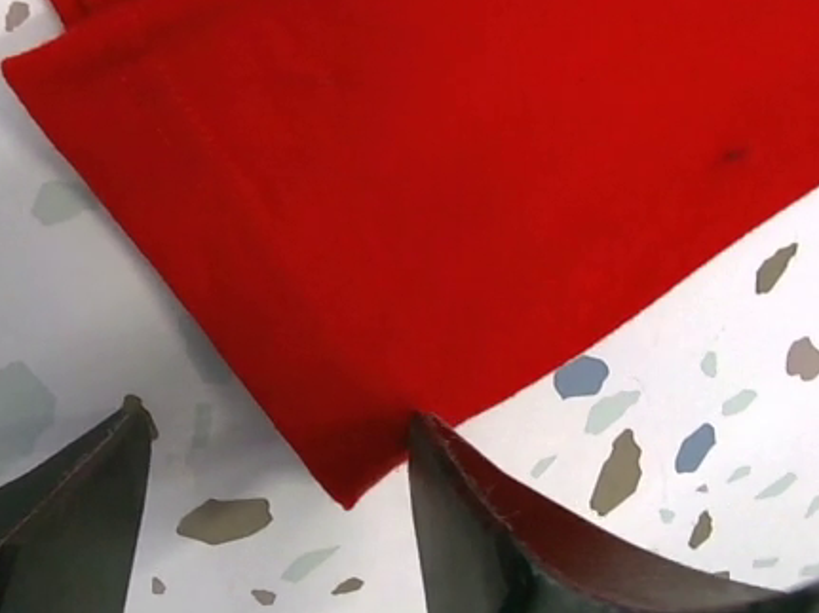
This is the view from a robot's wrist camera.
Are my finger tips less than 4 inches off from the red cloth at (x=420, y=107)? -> yes
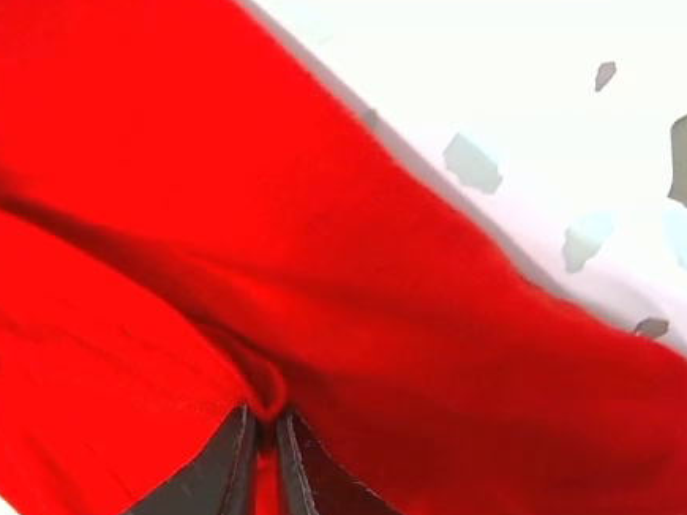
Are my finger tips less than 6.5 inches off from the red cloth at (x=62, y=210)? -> yes
